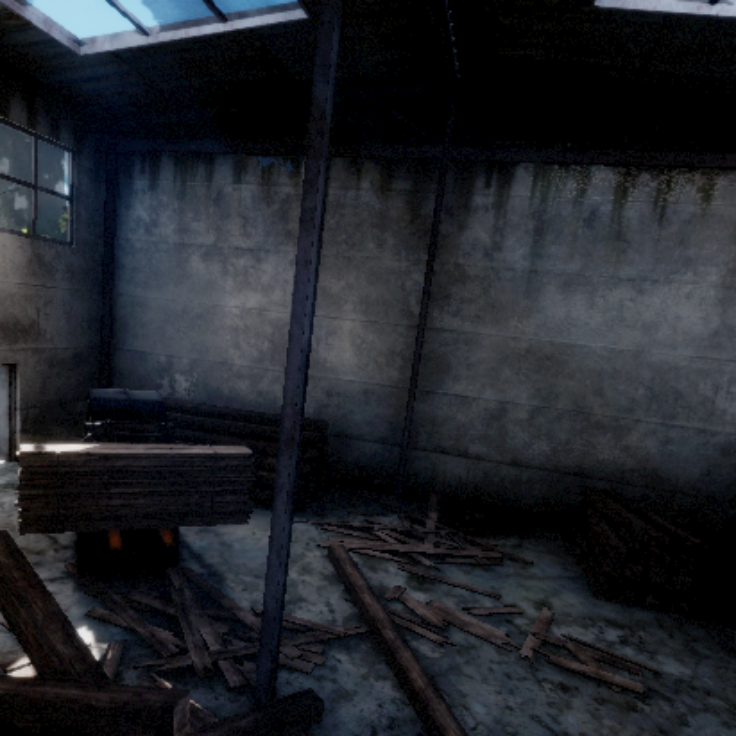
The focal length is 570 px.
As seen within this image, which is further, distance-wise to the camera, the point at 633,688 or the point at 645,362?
the point at 645,362

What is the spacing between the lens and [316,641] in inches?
255

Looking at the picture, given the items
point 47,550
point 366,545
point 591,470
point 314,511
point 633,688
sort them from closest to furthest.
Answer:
point 633,688 < point 47,550 < point 366,545 < point 314,511 < point 591,470

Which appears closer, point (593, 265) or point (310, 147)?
point (310, 147)

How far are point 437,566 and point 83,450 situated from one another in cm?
580

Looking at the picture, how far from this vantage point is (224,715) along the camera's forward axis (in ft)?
16.7

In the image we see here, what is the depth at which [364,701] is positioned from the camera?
5631 millimetres

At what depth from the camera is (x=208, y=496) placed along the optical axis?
692 cm

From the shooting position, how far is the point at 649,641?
783cm

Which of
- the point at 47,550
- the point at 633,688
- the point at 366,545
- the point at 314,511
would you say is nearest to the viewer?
the point at 633,688

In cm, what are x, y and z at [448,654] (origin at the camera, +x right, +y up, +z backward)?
(97, -351, -676)

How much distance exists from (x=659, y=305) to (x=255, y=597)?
368 inches

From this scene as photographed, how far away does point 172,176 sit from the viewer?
13.8 meters

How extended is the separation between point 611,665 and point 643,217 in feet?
27.3

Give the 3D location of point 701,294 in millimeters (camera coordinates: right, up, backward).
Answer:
(6200, 1299, -11629)

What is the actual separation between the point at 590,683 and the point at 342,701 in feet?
9.98

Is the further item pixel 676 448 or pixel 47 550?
pixel 676 448

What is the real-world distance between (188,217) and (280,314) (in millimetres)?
3215

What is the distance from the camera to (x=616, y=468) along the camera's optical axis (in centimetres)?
1204

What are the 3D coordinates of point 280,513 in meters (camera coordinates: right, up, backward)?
(-0.76, -1.26, -4.78)

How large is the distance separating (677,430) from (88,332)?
13.3 meters

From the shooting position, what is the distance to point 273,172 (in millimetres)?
13235

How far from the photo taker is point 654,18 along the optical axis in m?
9.07
